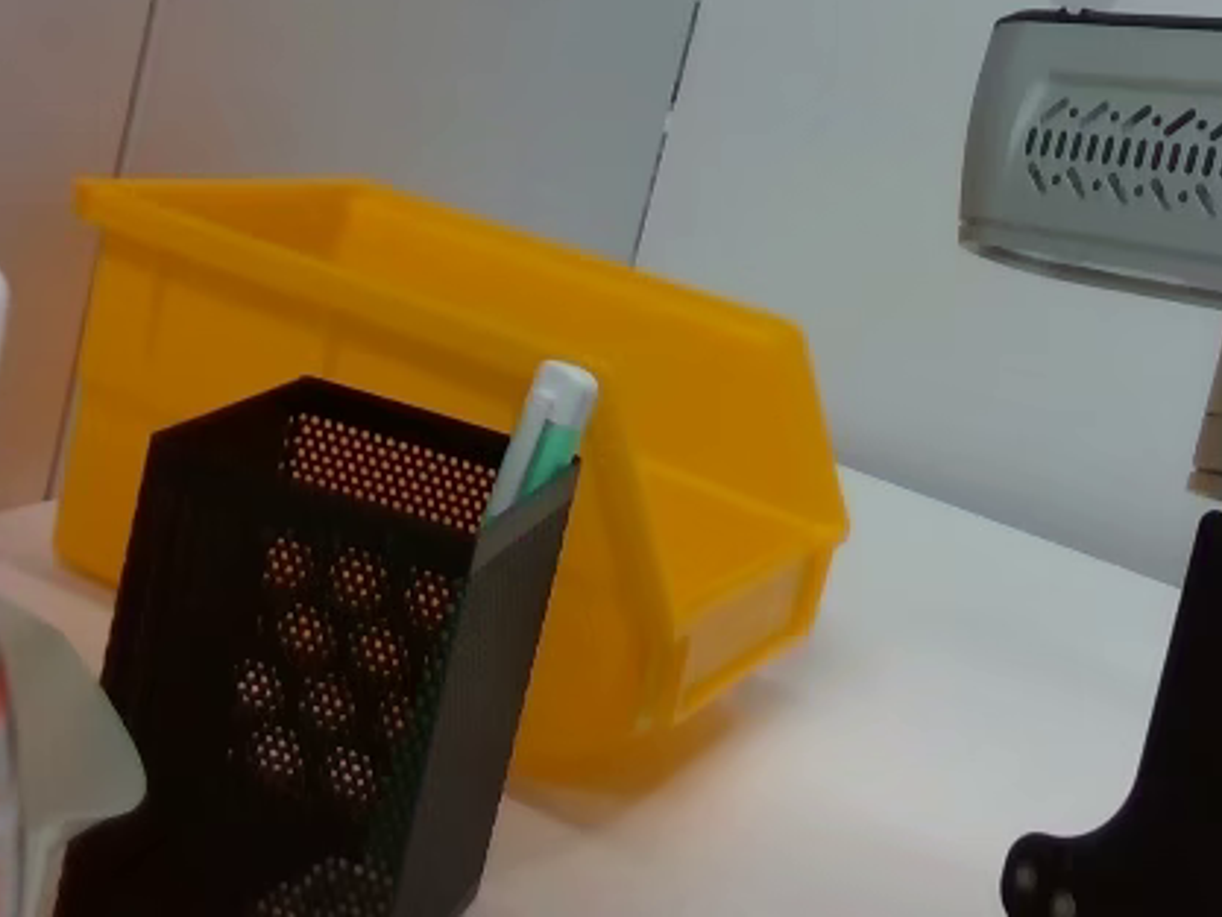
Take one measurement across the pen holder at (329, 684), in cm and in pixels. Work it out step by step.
Real span ≈ 9.4 cm
Opposite edges: (108, 631), (519, 715)
Span in the image = √((519 - 108)² + (715 - 631)²) = 419 px
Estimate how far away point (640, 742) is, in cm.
53.6
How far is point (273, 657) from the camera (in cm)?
35.9
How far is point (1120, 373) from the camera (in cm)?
88.7
